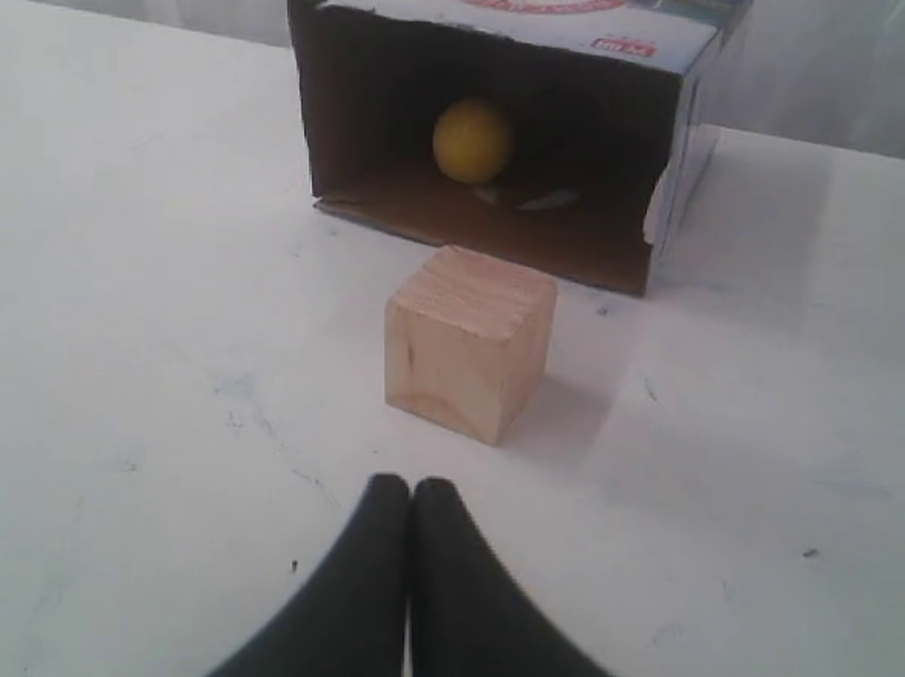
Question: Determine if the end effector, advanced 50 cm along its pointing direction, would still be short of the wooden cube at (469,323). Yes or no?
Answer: No

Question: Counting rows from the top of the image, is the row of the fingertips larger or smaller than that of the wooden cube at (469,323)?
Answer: Larger

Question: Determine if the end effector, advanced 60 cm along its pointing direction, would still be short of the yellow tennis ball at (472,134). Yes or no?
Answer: No

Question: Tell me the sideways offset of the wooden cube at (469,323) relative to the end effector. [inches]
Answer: 1.1 in to the right

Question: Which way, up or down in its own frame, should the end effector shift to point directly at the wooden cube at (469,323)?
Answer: Down

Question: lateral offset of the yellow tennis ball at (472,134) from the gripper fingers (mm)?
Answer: 47 mm to the right

